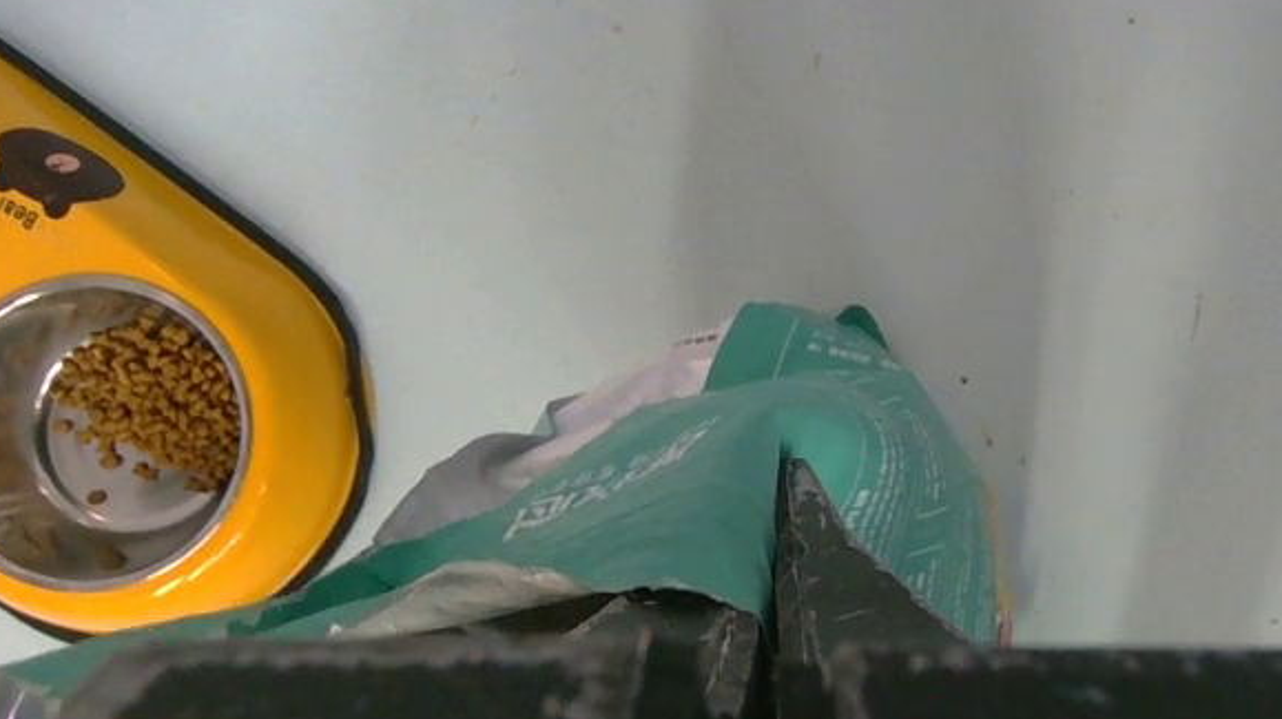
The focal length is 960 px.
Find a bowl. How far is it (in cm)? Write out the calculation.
Pixel: (80, 501)
Endpoints: (38, 285), (136, 579)
Size in the image = sqrt((136 - 38)^2 + (579 - 285)^2) = 310 px
True size ≈ 13.8 cm
Distance from the camera = focal length * true size / size in the image = 960 * 13.8 / 310 = 42.7 cm
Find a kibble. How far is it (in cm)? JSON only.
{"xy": [145, 379], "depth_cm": 44.4}
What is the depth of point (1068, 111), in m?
0.506
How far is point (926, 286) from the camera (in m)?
0.495
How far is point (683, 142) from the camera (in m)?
0.489
